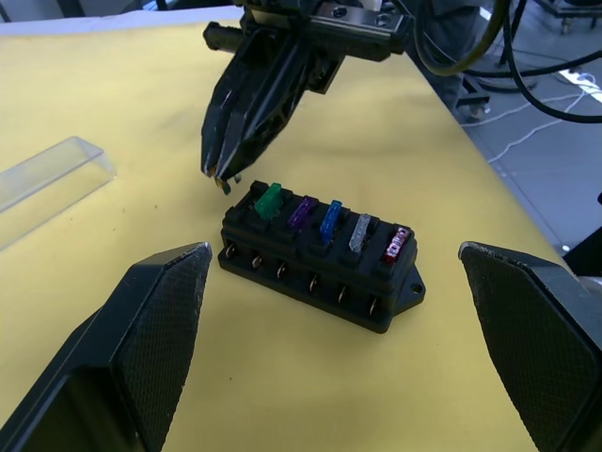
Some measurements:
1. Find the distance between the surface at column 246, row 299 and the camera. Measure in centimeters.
18.6 centimeters
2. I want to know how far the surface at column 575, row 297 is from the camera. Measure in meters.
0.067 meters
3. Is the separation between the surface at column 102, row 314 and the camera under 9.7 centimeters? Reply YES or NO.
YES
